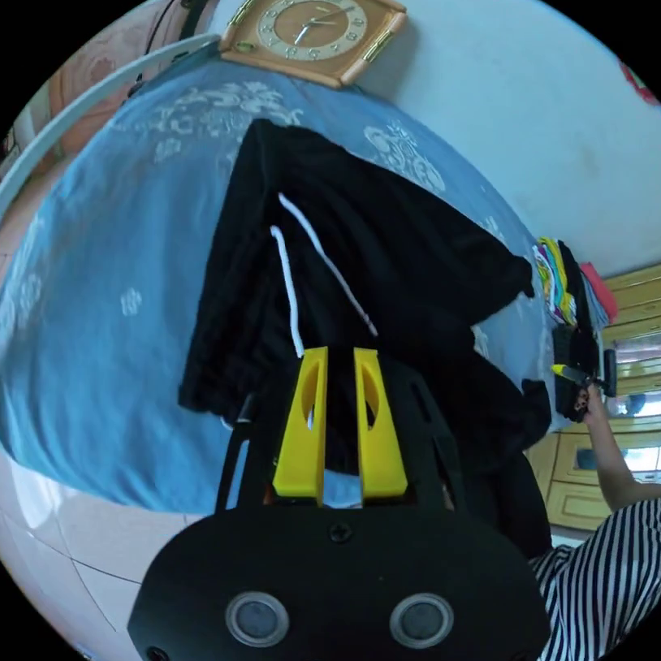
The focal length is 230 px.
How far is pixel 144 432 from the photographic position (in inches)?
6.28

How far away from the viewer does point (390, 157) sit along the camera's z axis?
442 mm

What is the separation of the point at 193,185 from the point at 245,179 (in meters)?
0.070

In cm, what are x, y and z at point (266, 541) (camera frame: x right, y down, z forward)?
(-1.6, 5.0, 3.9)

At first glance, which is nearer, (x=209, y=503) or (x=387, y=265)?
(x=209, y=503)

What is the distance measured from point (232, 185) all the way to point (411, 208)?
30.7cm

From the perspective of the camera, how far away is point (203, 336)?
0.657 ft

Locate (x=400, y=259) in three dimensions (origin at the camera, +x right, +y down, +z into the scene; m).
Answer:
(0.106, -0.111, 0.336)

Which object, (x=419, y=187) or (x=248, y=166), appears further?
(x=419, y=187)

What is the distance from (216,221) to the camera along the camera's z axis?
0.243 m

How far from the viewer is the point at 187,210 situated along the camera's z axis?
0.229 metres

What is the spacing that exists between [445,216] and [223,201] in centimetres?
44.7

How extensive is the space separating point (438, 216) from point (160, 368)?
543 millimetres

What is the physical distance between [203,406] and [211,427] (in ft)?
0.071

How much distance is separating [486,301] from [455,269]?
133mm

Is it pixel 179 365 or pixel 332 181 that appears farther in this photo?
pixel 332 181

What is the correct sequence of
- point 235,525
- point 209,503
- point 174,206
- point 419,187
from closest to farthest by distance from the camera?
point 235,525 < point 209,503 < point 174,206 < point 419,187

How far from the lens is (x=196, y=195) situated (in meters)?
0.238

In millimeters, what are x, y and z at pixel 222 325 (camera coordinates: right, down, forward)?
(-104, -7, 208)

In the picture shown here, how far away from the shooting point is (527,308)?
2.054ft

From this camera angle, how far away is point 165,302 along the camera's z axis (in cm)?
19.7

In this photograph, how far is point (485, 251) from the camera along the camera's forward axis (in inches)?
19.99

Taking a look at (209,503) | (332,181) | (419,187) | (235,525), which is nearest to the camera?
(235,525)
